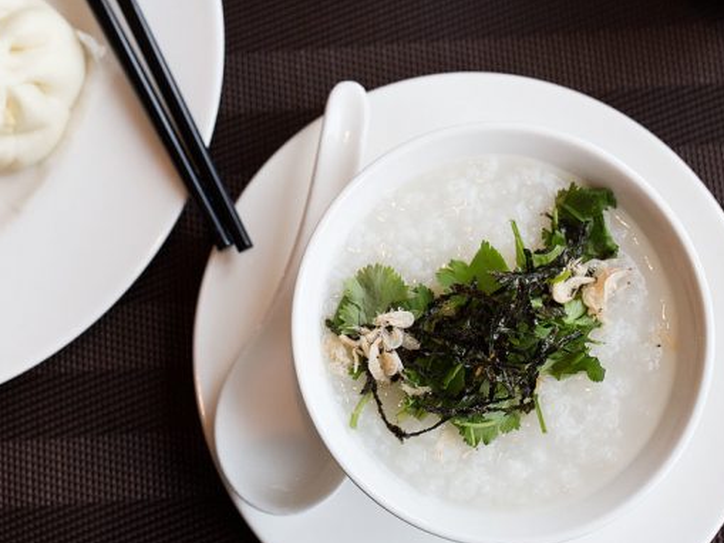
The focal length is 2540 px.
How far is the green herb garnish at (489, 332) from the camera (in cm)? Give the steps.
Opposite edges: (325, 321), (602, 321)
True span across the view ≈ 8.1 cm
Span in the image = 602 - 325 = 277 px
Depth = focal length * true span / span in the image = 2540 * 8.1 / 277 = 74.3 cm
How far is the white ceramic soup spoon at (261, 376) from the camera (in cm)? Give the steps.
Opposite edges: (336, 84), (301, 512)
True span across the view ≈ 13.0 cm
Span in the image = sqrt((336 - 301)^2 + (512 - 84)^2) = 429 px
Depth = focal length * true span / span in the image = 2540 * 13.0 / 429 = 77.0 cm
